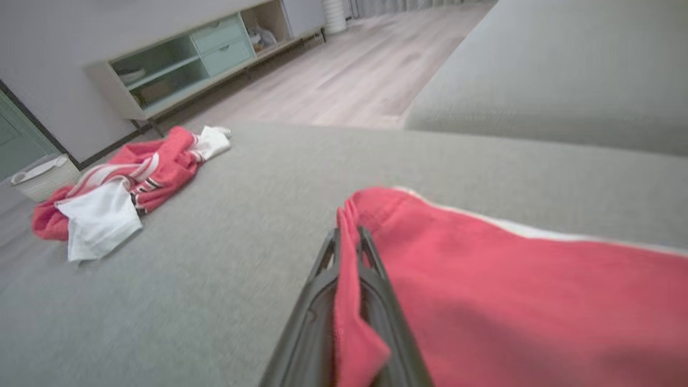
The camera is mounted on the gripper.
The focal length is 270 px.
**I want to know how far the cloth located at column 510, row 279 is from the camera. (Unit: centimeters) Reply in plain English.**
From where the picture was taken, the cloth located at column 510, row 279 is about 13.9 centimeters away.

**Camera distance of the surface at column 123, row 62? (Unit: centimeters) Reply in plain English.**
In this image, the depth of the surface at column 123, row 62 is roughly 164.5 centimeters.

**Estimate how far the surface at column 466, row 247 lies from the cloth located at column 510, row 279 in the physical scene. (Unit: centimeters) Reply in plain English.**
The vector from the cloth located at column 510, row 279 to the surface at column 466, row 247 has a length of 2.7 centimeters.

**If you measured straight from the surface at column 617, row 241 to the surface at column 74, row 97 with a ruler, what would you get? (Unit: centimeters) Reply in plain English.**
A straight line from the surface at column 617, row 241 to the surface at column 74, row 97 would be 244.4 centimeters long.

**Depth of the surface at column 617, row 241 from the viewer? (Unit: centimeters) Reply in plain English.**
Measured from the camera, the surface at column 617, row 241 is 15.9 centimeters away.

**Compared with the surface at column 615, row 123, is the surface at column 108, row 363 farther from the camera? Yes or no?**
no

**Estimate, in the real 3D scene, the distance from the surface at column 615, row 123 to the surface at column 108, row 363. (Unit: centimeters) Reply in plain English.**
The Euclidean distance from the surface at column 615, row 123 to the surface at column 108, row 363 measures 59.5 centimeters.

